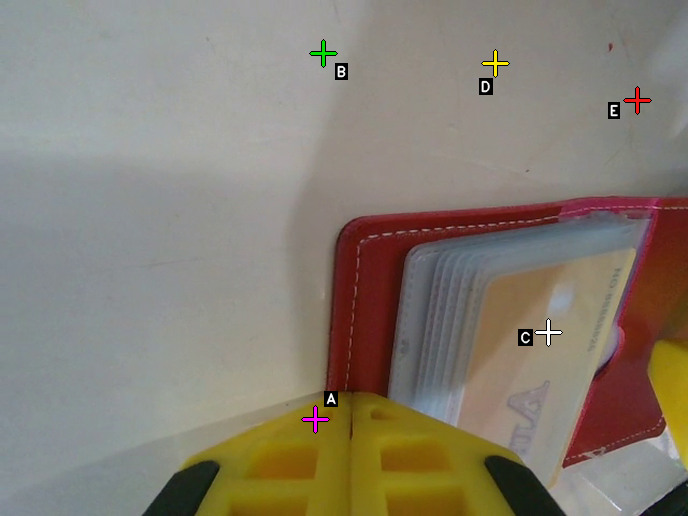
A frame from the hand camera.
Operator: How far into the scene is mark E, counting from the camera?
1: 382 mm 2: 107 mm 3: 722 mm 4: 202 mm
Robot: 2
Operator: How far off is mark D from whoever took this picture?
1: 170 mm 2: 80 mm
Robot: 2
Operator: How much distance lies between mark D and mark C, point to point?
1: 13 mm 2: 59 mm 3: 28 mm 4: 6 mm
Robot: 2
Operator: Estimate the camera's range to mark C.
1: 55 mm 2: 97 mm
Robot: 2
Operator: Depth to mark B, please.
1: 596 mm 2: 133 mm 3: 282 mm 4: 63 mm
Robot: 4
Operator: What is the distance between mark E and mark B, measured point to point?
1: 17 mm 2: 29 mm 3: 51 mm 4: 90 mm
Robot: 4
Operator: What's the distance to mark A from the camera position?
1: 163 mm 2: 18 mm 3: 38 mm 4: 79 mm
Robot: 4
